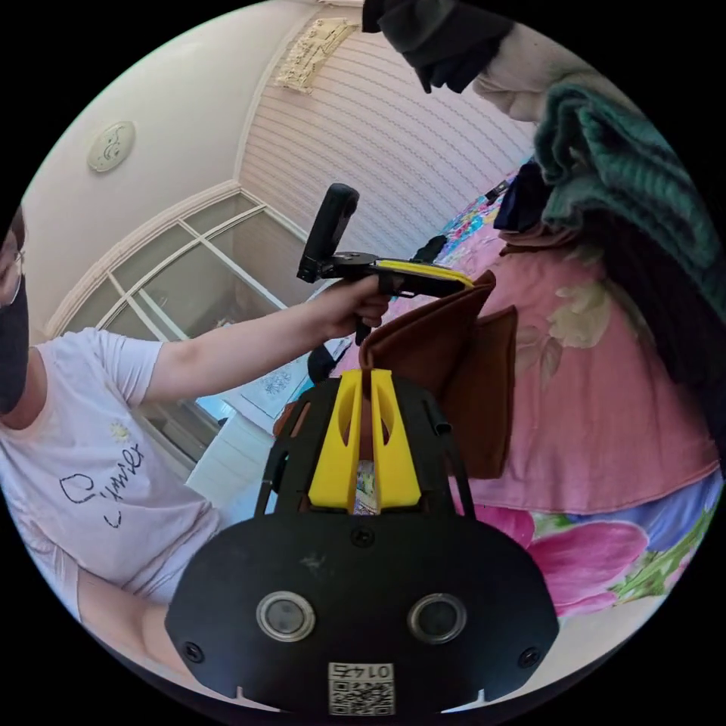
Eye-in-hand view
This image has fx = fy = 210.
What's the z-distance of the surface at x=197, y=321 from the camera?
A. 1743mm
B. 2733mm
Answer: A
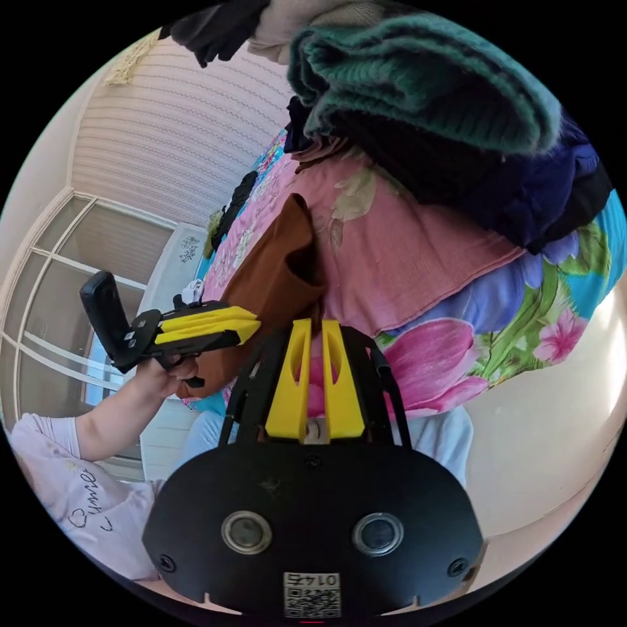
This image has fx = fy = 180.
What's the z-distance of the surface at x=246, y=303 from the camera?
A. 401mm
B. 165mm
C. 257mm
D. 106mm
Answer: A
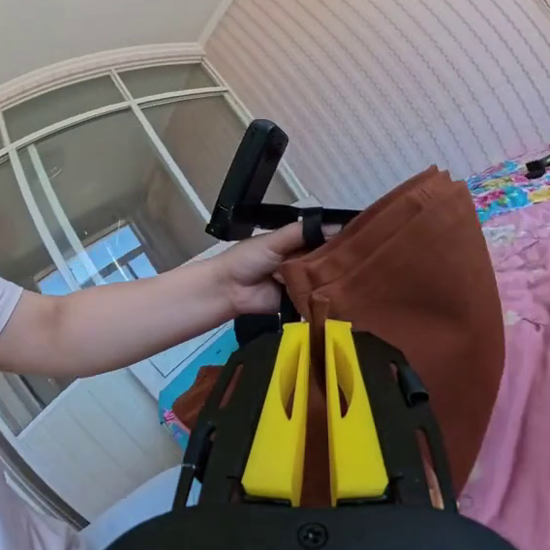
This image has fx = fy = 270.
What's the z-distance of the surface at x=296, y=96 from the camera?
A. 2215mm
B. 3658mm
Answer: A
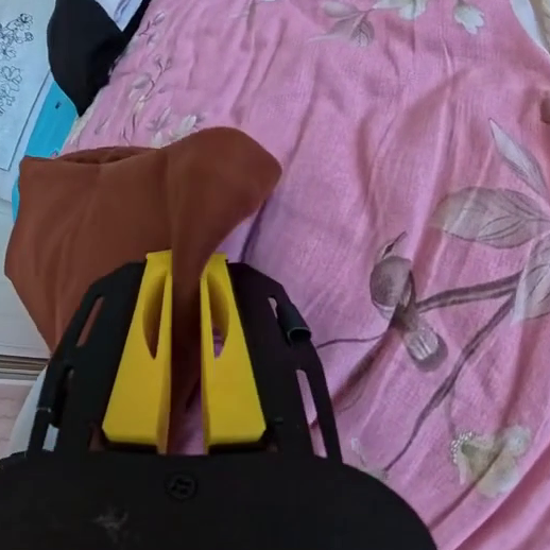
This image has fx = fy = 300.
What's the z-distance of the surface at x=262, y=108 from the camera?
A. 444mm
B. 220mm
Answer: B
